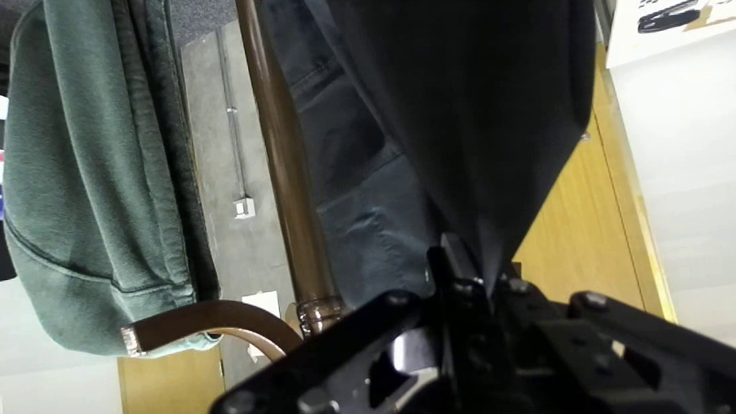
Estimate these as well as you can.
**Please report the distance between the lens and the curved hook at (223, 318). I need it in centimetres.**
About 28.8 cm.

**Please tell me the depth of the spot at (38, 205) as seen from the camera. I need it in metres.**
About 0.345 m.

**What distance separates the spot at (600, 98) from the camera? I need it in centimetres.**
About 205.8 cm.

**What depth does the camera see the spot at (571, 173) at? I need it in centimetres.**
About 210.1 cm.

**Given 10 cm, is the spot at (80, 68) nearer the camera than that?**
No.

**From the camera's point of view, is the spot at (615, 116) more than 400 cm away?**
No.

